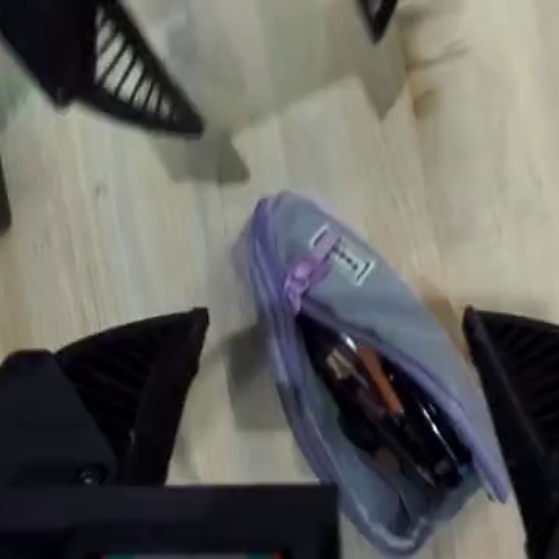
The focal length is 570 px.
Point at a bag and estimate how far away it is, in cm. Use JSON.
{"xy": [333, 297], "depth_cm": 30.7}
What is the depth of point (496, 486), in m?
0.321
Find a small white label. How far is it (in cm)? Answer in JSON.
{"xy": [353, 266], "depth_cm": 33.5}
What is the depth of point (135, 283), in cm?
39.7
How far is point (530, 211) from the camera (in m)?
0.382
